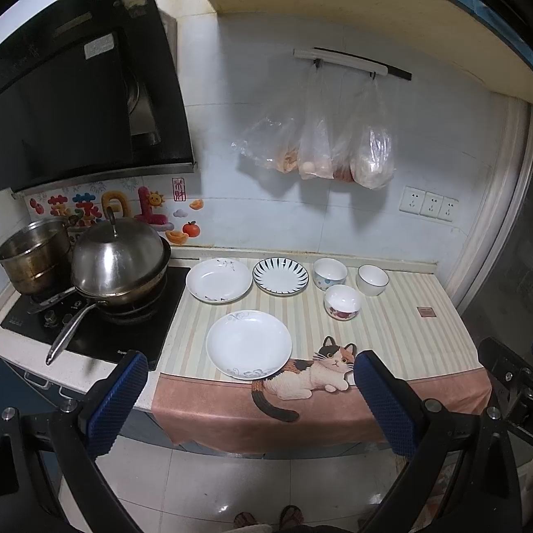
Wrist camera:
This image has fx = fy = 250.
<question>When you look at this picture and think about how far things are from the camera, which would you say is nearer, the steel pot at (34, 260) or the brown label at (426, 311)?
A. the steel pot
B. the brown label</question>
<answer>A</answer>
<question>From the camera, how far is the larger white plate at (248, 345)?
A. 0.161 m
B. 0.319 m
C. 0.634 m
D. 0.081 m</question>
<answer>C</answer>
<question>Please give distance of the brown label at (426, 311) from the steel pot at (34, 260).
A. 1.895 m
B. 1.304 m</question>
<answer>B</answer>
<question>width of the larger white plate at (248, 345)?
A. 0.054 m
B. 0.430 m
C. 0.107 m
D. 0.215 m</question>
<answer>D</answer>
